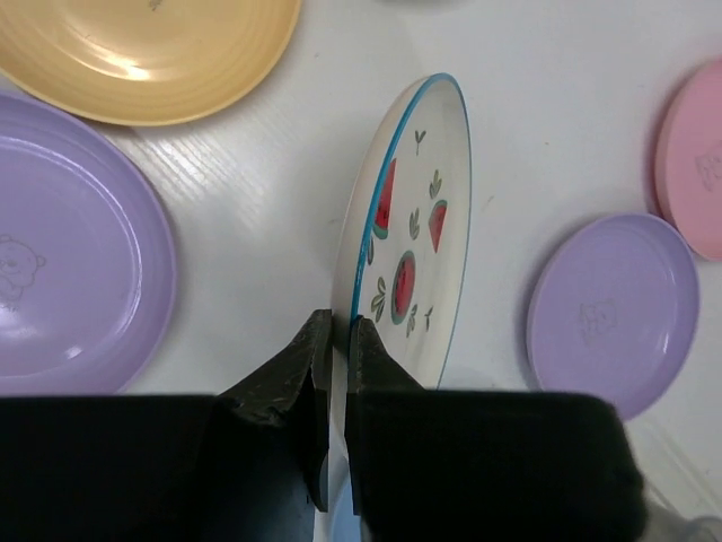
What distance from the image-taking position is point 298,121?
31.1 cm

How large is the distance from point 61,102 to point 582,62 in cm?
39.6

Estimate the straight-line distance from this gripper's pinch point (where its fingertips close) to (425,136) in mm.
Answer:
113

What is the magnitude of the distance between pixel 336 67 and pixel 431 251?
154 mm

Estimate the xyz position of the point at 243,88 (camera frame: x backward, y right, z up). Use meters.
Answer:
(-0.280, -0.075, 0.118)

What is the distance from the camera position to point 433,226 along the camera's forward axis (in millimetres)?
261

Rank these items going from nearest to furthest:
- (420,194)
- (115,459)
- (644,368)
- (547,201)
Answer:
1. (115,459)
2. (420,194)
3. (547,201)
4. (644,368)

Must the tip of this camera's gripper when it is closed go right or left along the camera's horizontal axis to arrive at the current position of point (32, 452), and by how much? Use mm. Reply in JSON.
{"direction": "left", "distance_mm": 18}

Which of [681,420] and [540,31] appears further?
[681,420]

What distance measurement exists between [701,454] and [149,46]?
0.665 metres

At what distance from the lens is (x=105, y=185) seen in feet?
0.884

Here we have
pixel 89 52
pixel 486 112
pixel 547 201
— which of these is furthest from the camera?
pixel 547 201

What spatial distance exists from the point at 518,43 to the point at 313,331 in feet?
1.125

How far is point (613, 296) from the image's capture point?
42.7cm

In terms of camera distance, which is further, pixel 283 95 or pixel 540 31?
pixel 540 31

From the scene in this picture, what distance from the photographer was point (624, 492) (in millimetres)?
30

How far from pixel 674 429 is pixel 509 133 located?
380 mm

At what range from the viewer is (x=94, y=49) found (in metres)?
0.262

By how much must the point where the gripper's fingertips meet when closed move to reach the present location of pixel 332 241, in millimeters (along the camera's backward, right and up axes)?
(-180, -15, 42)

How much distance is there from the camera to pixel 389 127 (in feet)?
0.531

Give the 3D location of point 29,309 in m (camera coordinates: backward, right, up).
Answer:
(-0.272, -0.205, -0.022)

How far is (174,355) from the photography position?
1.003ft

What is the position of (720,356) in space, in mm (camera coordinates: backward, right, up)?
(-491, 402, -91)

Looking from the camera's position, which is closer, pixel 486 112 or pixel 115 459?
pixel 115 459

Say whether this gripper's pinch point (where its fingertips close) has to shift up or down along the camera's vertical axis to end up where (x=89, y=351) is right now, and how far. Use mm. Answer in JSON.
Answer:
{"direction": "down", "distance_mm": 33}

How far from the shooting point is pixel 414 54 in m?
0.332

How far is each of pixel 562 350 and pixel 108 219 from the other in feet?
1.278
